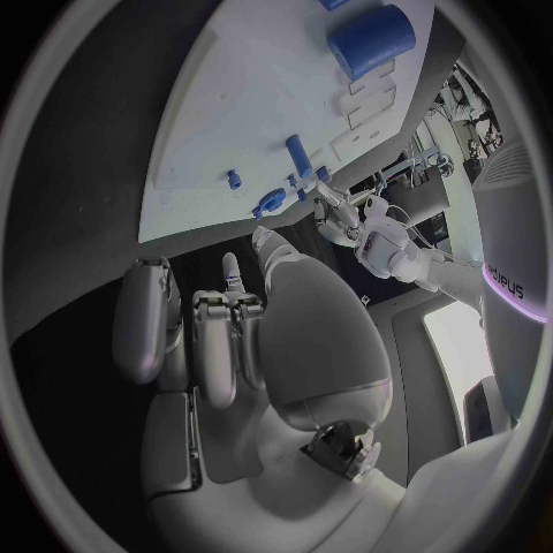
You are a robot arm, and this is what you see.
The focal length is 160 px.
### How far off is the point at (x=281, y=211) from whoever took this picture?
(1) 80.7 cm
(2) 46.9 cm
(2)

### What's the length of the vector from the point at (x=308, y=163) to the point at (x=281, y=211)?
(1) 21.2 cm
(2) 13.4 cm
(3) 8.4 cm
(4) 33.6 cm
(4)

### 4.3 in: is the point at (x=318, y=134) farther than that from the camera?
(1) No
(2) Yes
(2)

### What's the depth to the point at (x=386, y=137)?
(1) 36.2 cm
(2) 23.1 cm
(2)

